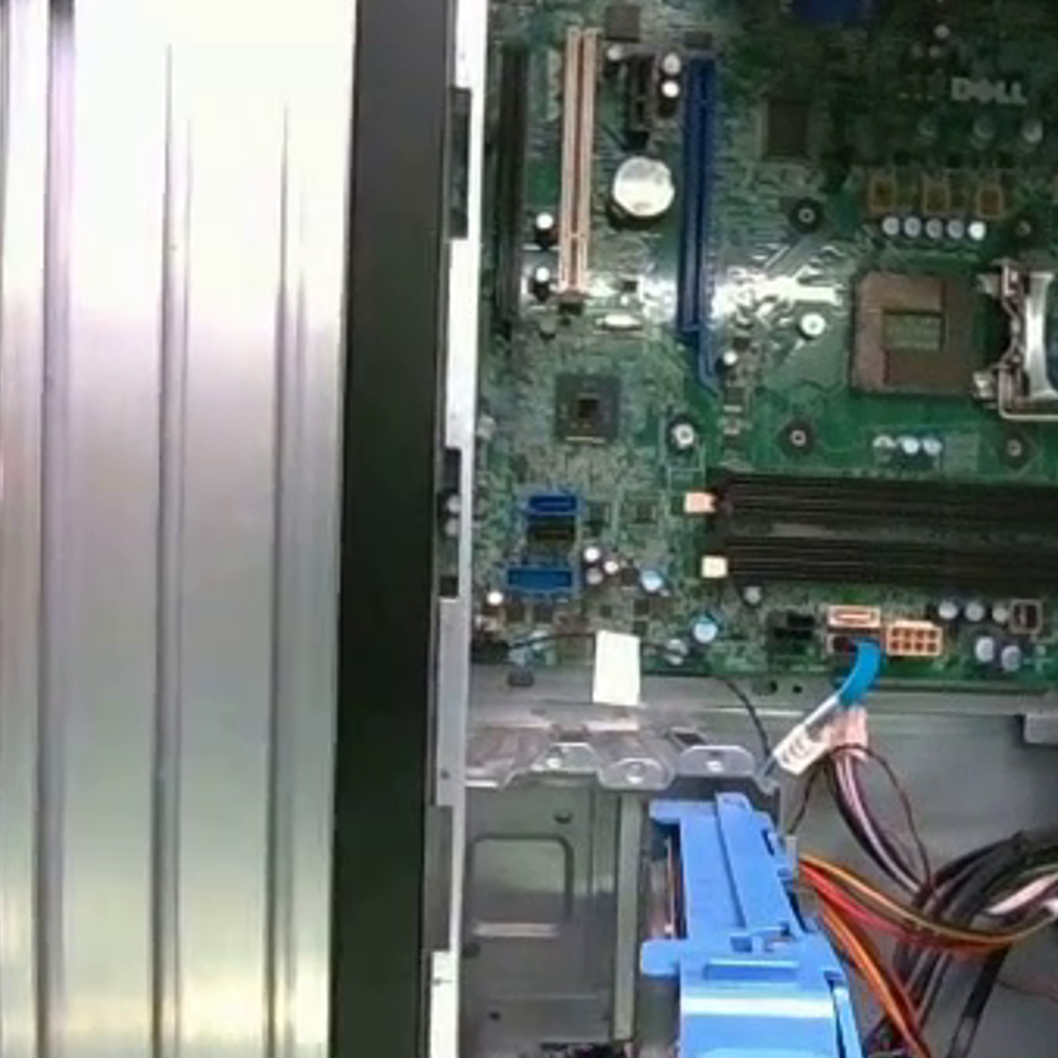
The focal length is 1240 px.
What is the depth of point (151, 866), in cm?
43.1
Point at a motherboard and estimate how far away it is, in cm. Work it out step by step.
Pixel: (763, 204)
Endpoints: (806, 673), (837, 15)
Size in pixels = sqrt((837 - 806)^2 + (673 - 15)^2) = 659 px
True size: about 22.6 cm
Depth = focal length * true size / size in pixels = 1240 * 22.6 / 659 = 42.5 cm
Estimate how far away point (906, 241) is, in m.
0.424
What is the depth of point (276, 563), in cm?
43.1
